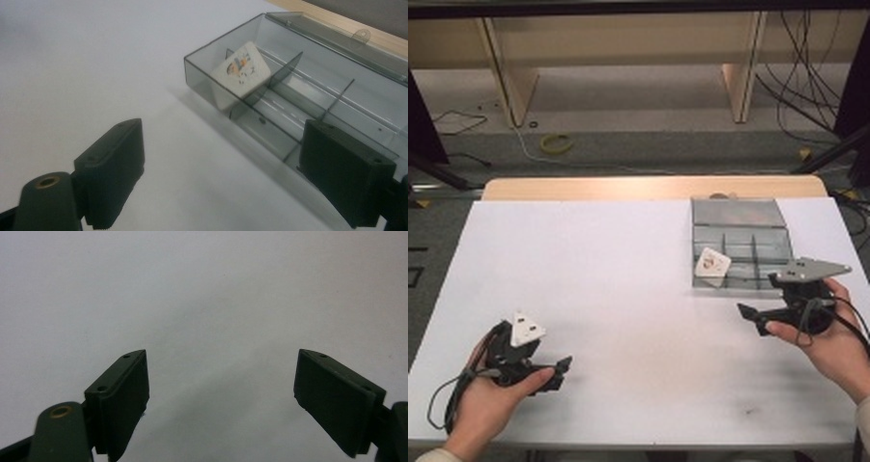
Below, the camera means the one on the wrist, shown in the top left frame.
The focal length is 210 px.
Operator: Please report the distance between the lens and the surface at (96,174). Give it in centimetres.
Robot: 6.3
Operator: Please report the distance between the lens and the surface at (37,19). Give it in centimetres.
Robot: 30.2
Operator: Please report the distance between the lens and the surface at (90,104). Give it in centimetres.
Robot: 21.5
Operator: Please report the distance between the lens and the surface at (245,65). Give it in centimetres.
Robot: 20.4
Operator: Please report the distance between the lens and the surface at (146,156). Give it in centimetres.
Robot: 18.6
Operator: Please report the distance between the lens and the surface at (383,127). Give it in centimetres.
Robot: 20.2
